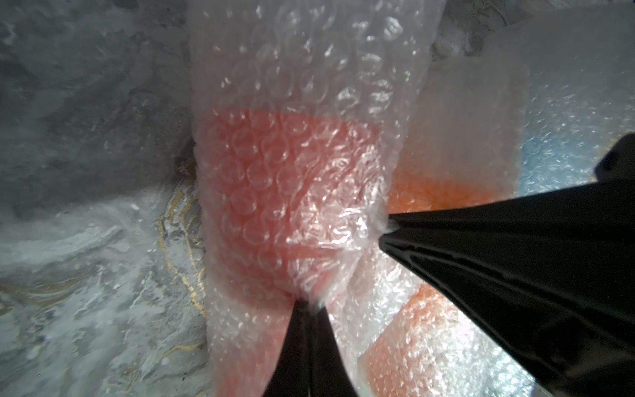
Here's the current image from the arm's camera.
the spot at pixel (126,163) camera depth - 12 centimetres
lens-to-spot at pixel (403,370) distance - 16 centimetres
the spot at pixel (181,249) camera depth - 14 centimetres
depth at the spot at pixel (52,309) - 12 centimetres
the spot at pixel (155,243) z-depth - 13 centimetres
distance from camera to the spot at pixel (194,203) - 14 centimetres
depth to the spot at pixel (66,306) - 12 centimetres
